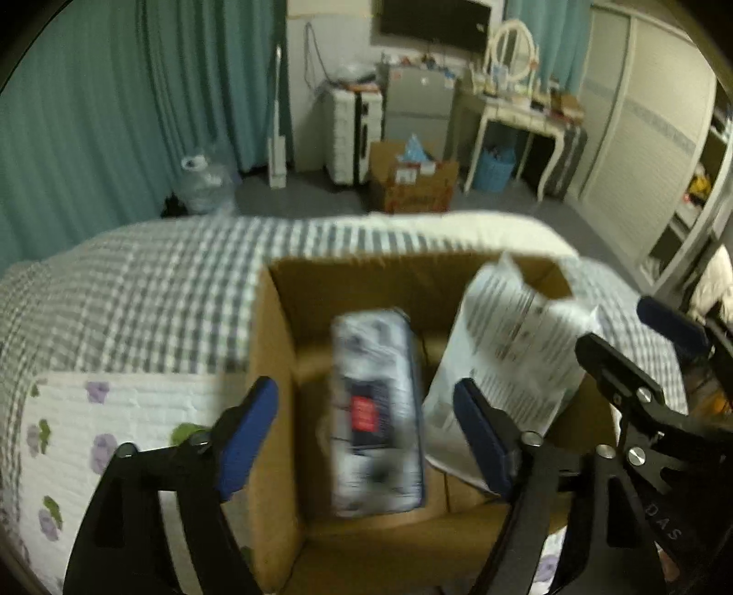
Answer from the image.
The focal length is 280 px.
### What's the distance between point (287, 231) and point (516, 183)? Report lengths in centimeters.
Just about 230.5 cm.

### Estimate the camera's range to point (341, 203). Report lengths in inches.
Roughly 62.0 in.

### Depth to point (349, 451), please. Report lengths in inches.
5.1 in.

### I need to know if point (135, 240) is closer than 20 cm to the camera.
No.

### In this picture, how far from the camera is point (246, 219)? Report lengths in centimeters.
It's 32.7 cm away.

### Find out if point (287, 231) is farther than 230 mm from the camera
Yes.

